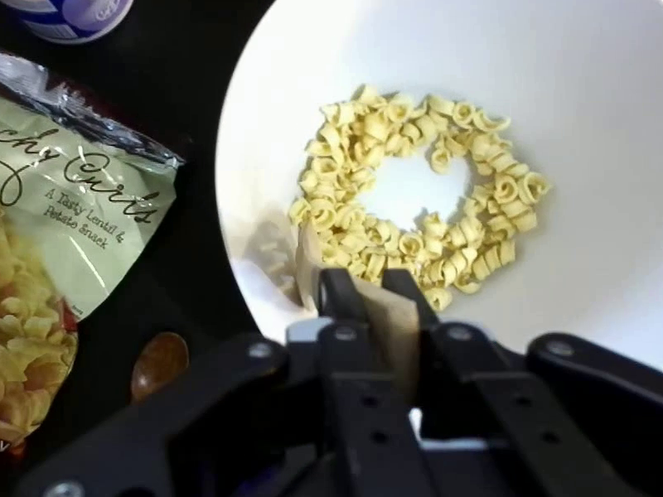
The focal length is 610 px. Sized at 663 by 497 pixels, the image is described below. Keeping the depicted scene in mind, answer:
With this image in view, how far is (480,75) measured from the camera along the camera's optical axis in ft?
1.416

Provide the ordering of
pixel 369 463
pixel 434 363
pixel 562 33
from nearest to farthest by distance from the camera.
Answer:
pixel 369 463 → pixel 434 363 → pixel 562 33

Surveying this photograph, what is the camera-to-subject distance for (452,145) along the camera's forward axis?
1.531ft

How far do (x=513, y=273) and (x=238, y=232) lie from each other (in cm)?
22.6

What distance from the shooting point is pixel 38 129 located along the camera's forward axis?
41.5cm

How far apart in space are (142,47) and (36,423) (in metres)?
0.315

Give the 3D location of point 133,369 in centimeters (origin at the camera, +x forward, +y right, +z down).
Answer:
(47.3, -16.0, 9.8)

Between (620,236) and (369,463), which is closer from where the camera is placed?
(369,463)

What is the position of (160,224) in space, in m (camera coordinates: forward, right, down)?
(0.481, -0.139, -0.019)

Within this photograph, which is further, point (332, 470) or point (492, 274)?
point (492, 274)

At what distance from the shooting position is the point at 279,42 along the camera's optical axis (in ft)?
1.125

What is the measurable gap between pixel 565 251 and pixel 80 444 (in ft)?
1.300

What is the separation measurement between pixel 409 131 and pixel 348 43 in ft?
0.292

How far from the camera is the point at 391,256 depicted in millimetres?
464

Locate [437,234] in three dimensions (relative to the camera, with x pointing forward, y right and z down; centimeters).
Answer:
(46.8, 7.8, -1.1)

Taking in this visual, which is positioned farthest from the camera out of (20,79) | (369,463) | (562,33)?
(20,79)

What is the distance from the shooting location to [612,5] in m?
0.358

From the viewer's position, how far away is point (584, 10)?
36.8 cm

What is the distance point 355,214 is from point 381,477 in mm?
380

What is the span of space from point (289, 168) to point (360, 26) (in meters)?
0.103

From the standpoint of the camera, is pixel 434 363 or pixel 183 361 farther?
pixel 183 361

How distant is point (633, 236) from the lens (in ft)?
1.290

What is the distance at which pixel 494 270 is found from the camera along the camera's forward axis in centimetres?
47.4
